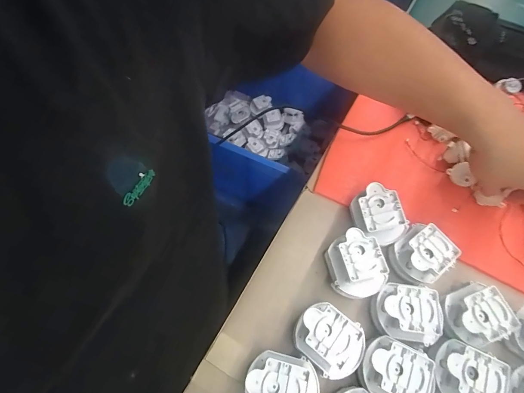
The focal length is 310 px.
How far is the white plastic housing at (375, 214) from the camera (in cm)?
37.5
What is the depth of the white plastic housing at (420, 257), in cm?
36.3
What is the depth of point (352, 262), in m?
0.331
